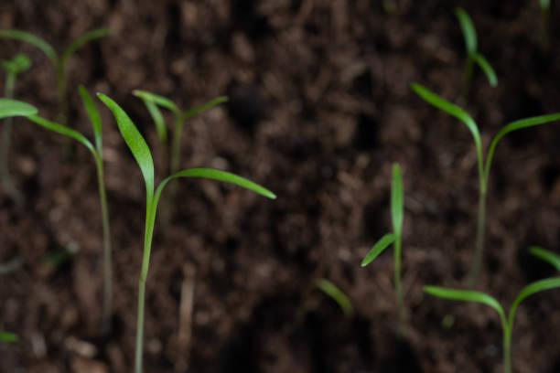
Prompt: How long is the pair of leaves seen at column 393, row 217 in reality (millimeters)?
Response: 19

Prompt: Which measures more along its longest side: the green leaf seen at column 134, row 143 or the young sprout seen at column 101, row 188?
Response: young sprout

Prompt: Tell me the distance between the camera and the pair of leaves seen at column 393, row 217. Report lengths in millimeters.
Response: 134

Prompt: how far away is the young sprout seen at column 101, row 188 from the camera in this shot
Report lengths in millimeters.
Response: 133

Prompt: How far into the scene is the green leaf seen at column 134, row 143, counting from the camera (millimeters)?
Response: 115

